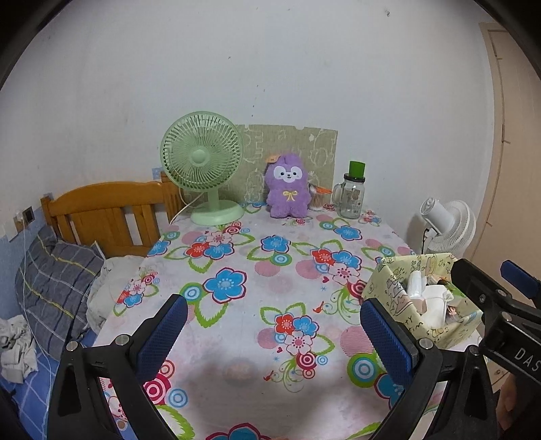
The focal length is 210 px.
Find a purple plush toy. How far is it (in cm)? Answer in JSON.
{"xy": [286, 179], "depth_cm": 63.4}
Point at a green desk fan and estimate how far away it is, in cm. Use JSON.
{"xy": [202, 149], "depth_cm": 45.1}
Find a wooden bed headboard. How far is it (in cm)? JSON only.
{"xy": [94, 206], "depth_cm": 67.1}
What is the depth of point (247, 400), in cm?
19.8
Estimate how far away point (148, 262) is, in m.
0.427
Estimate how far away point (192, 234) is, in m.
0.553
